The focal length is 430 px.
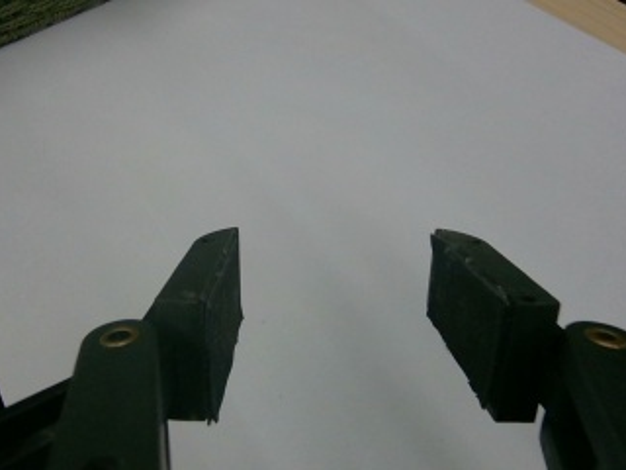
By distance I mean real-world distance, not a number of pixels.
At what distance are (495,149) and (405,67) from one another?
10.4 cm

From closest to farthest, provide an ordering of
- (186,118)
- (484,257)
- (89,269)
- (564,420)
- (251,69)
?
(564,420), (484,257), (89,269), (186,118), (251,69)

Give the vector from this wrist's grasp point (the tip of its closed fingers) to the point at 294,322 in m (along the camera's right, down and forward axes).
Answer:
(-0.016, 0.044, 0.132)

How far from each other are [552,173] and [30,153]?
1.236ft

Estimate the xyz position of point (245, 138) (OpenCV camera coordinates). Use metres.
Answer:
(-0.050, -0.072, 0.315)

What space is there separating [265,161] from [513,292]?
0.248 m

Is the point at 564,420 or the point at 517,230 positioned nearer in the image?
the point at 564,420

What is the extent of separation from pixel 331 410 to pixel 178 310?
172 mm

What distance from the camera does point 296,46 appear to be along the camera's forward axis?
367mm

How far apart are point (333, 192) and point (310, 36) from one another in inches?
6.70

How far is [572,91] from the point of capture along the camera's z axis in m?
0.335

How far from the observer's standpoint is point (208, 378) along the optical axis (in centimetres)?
7.3

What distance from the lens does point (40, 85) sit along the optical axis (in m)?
0.346

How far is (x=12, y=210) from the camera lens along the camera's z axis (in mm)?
285

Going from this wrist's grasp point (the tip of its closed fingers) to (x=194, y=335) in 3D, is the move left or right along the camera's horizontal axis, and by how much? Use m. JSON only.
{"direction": "left", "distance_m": 0.026}

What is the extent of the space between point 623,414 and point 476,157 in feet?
0.889

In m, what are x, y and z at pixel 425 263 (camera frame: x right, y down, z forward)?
(0.069, 0.017, 0.262)

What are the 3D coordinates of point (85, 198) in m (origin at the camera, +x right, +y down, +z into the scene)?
(-0.158, -0.025, 0.290)

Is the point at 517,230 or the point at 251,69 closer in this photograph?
the point at 517,230

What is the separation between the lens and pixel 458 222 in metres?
0.277

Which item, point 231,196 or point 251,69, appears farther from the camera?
point 251,69

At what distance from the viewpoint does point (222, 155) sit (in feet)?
1.005

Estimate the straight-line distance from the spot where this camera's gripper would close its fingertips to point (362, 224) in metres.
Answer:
0.167

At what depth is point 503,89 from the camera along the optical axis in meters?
0.337

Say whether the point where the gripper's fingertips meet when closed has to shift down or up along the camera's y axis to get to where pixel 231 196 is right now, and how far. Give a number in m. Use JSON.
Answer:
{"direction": "up", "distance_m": 0.032}

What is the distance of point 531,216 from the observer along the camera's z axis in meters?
0.278

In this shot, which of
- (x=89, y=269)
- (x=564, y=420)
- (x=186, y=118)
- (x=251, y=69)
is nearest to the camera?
(x=564, y=420)
